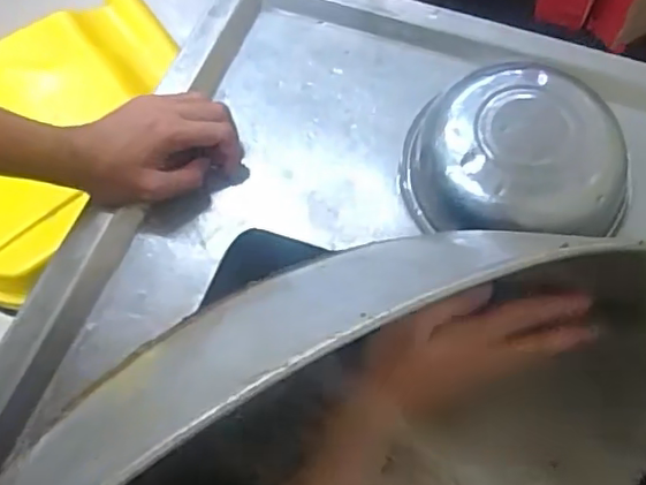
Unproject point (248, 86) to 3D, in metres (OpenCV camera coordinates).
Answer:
(-0.069, -0.146, 0.630)

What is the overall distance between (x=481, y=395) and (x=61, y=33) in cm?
82.5

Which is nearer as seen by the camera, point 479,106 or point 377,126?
point 479,106

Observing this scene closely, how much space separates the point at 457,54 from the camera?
615 millimetres

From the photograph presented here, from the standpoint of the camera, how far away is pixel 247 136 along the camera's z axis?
61.4 centimetres

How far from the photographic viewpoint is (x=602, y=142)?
1.642ft

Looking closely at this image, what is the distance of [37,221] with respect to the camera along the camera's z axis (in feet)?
2.911

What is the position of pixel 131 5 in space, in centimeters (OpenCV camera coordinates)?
(-29.4, -37.0, 106.0)

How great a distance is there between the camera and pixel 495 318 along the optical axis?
44.9 cm

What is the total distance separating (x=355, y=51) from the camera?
2.074ft

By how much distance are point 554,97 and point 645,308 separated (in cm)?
19.1

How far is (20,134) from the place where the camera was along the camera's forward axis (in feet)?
1.689

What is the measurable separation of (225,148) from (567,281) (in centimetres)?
29.8

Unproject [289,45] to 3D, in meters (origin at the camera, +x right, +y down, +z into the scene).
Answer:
(-0.032, -0.191, 0.645)

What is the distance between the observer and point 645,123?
579 millimetres

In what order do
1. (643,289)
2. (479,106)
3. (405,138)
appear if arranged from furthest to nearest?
(405,138)
(479,106)
(643,289)

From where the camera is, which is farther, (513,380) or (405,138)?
(405,138)

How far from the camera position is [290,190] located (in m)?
0.592

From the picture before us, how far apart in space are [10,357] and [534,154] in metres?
0.415

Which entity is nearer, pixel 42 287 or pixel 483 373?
pixel 483 373

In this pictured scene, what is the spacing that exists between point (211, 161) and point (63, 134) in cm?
11.2

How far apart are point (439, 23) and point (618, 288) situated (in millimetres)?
321

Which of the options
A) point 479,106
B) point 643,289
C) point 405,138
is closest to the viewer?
point 643,289
